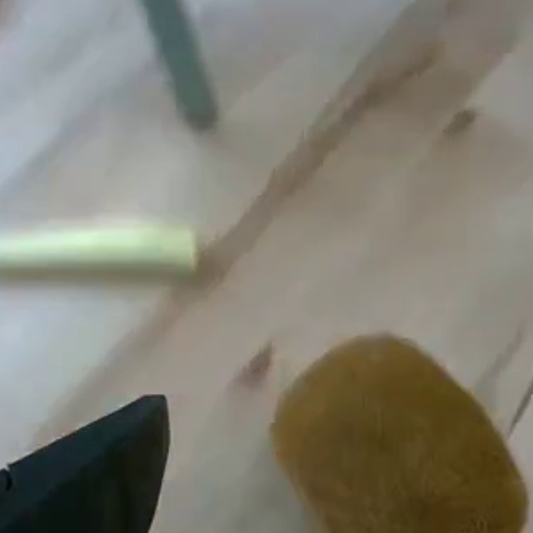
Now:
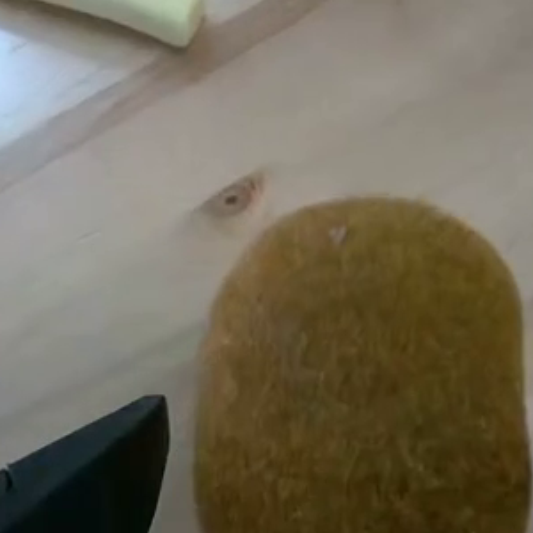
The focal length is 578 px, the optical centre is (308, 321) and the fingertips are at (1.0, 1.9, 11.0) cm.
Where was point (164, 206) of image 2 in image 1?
[211, 386]
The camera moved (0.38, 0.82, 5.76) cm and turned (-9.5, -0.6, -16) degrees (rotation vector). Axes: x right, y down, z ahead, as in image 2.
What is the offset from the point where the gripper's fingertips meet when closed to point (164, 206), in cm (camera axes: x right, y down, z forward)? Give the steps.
In image 1: (211, 386)
Lens distortion: small
Without the rotation = (211, 386) rotated by (9.5, 0.6, 16) degrees = (216, 263)
Shift in y = 263 − 206 = 57 px
Pixels from centre = 263 − 321 = -58 px
Depth = (focal length × move down − pixels from centre × move ahead) ÷ shift = (578 × 0.82 − (-58) × 5.76) ÷ 57 = (473.96 − (-334.08)) ÷ 57 = 808.04 ÷ 57 = 14.2 cm
Right of the camera = (x − centre x) × depth ÷ focal length = (164 − 308) × 14.2 ÷ 578 = -3.5 cm
Down from the camera = (y − centre y) × depth ÷ focal length = (206 − 321) × 14.2 ÷ 578 = -2.8 cm
Offset = (right, down, depth) − fingertips = (-3.5, -2.8, 14.2) − (1.0, 1.9, 11.0) = (-4.5, -4.7, 3.2) cm
Would the fingertips close on that exact spot? no
